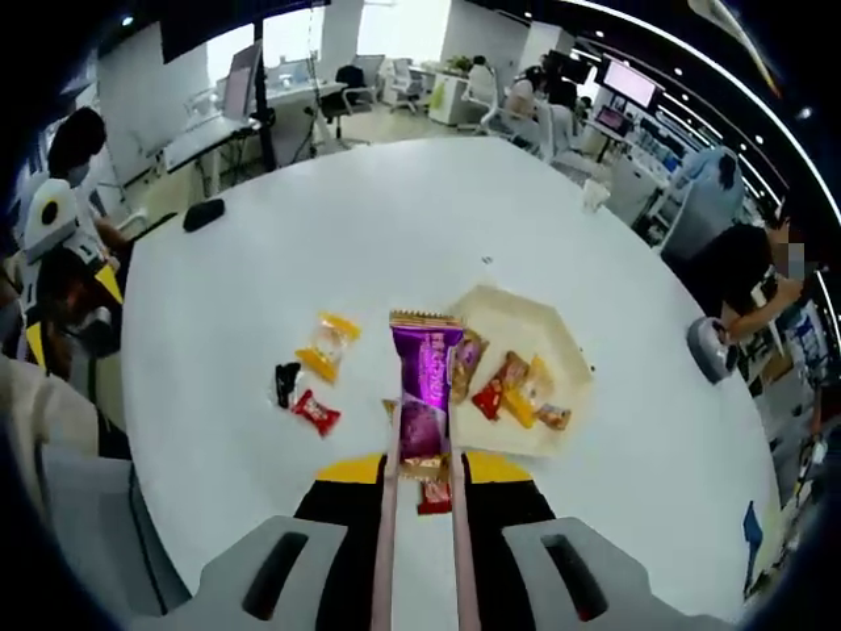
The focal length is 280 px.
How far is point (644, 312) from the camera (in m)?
0.43
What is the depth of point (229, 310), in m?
0.30
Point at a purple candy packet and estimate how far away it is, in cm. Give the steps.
Location: (425, 338)
Edges: (426, 314), (436, 455)
Size in the image = sqrt((436 - 426)^2 + (455 - 314)^2) = 141 px
Real size ≈ 7.0 cm
Depth = focal length * real size / size in the image = 280 * 7.0 / 141 = 13.9 cm
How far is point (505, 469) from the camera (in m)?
0.09
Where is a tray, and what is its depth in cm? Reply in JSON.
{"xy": [515, 322], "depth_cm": 35.4}
